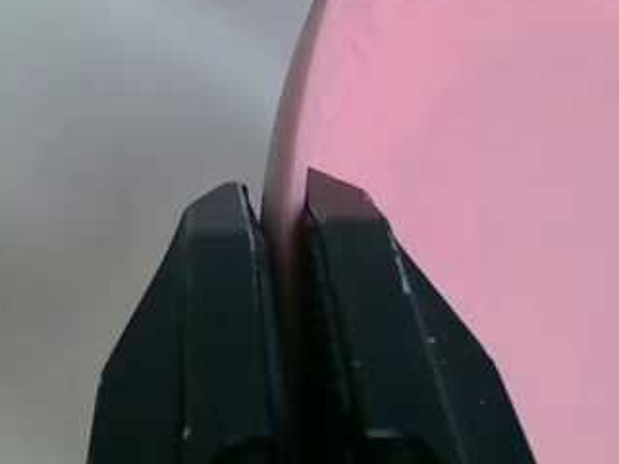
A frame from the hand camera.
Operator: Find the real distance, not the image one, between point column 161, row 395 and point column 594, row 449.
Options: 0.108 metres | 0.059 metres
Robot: 0.108 metres
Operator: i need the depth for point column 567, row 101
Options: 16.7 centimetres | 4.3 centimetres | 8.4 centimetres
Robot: 16.7 centimetres
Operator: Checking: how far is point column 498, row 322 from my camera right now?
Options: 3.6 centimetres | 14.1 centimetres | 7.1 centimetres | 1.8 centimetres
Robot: 14.1 centimetres
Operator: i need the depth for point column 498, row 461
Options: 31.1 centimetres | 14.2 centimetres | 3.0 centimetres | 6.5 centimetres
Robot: 6.5 centimetres
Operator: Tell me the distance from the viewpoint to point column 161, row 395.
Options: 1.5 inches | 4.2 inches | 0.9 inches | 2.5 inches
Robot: 2.5 inches
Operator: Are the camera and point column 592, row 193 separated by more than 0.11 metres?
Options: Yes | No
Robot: Yes
